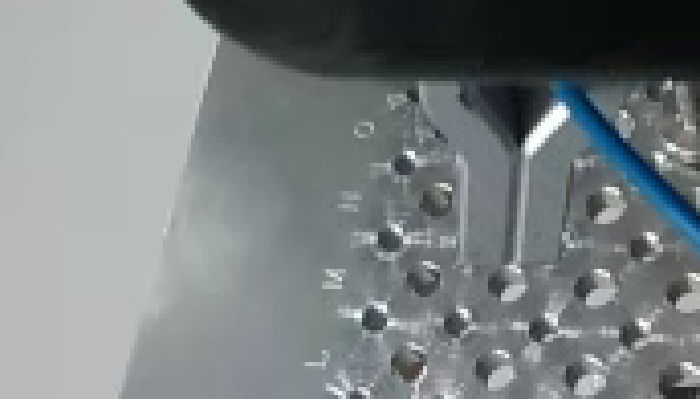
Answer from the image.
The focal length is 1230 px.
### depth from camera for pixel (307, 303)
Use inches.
11.5 inches

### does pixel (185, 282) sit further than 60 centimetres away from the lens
No

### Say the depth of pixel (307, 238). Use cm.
30.1 centimetres

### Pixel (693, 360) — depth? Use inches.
10.0 inches

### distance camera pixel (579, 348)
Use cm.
26.4 centimetres

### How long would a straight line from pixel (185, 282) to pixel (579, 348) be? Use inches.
3.9 inches

